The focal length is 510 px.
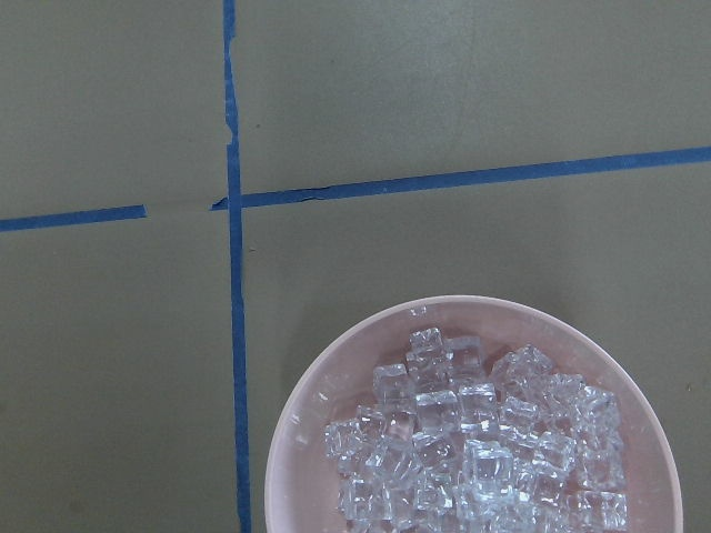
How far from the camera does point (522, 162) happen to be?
36.7 cm

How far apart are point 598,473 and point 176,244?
32.2cm

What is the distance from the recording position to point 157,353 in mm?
386

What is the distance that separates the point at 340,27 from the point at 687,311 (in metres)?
0.322

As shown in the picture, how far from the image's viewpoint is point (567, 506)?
28.9cm

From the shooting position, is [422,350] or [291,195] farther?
[291,195]

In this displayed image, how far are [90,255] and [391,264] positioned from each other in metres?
0.236

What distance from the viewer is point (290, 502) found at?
28.3 cm

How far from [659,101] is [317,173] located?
24.8cm

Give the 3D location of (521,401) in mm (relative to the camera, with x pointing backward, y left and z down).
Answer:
(-311, -100, 83)

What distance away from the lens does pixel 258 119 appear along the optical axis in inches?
15.61

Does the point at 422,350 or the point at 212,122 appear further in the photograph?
the point at 212,122

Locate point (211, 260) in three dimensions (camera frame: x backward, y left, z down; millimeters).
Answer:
(-389, 110, -3)

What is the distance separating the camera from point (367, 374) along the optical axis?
0.329 m

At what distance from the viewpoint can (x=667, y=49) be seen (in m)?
0.363

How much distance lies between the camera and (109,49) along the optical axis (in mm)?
420

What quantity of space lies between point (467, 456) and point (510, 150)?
0.694ft

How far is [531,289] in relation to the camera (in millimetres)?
357

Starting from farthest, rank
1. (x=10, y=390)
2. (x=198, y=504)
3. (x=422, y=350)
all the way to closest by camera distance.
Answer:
(x=10, y=390)
(x=198, y=504)
(x=422, y=350)

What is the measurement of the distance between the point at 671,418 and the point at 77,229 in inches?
17.81

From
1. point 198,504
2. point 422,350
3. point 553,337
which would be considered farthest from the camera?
point 198,504

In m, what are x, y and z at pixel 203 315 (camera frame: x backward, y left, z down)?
(-0.385, 0.114, 0.038)
